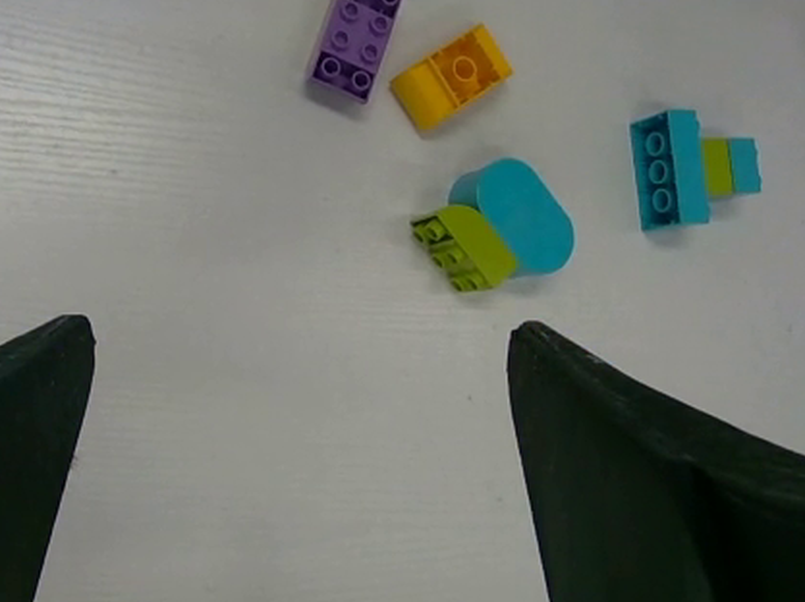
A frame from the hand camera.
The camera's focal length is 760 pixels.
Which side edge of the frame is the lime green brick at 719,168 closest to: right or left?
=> right
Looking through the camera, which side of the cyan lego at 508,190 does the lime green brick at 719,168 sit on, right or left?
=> right
